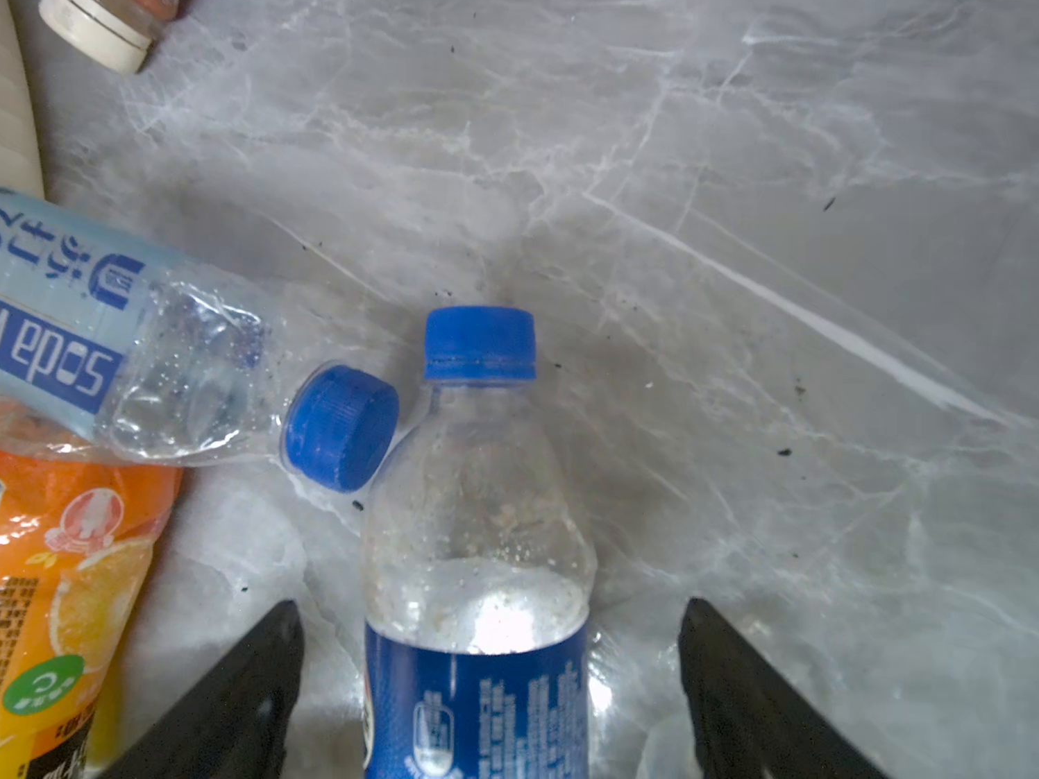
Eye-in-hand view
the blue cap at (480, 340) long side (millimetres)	29
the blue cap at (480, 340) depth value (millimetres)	117
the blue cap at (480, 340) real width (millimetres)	18
